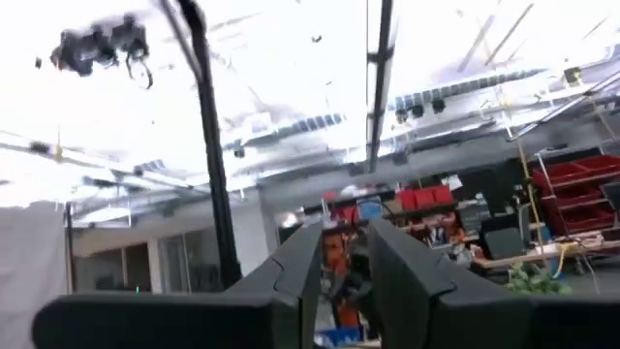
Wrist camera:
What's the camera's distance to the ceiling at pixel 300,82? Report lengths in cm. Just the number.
328.7
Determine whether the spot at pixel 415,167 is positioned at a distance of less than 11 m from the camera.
Yes.
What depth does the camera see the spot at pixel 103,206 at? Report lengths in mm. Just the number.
4240
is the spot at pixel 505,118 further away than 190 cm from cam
Yes.
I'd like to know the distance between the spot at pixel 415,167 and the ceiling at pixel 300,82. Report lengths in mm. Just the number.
2170
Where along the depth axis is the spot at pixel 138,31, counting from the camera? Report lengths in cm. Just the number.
239.0
